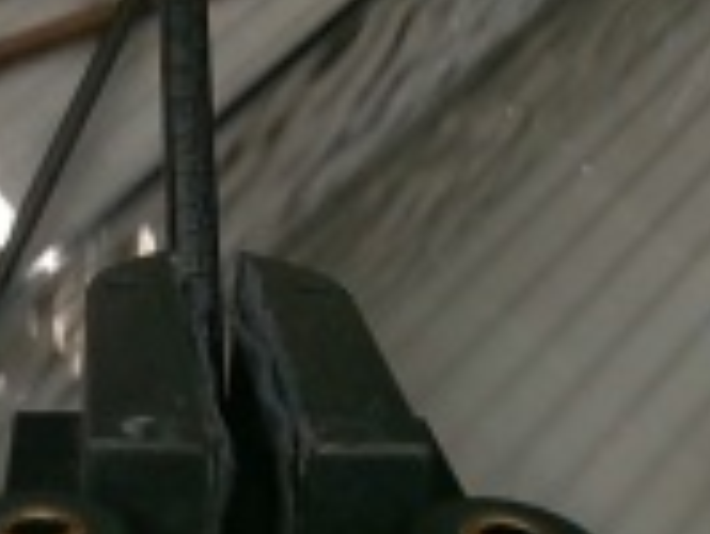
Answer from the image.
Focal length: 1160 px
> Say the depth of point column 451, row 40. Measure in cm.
I'd say 22.6 cm.
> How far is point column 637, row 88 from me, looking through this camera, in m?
It's about 0.290 m away.
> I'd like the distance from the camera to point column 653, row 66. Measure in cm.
The camera is 29.5 cm from point column 653, row 66.
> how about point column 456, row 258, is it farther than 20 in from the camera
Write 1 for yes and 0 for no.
0
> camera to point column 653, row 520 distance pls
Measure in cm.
Approximately 23.8 cm.
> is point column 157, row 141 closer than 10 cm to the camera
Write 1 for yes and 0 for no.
0
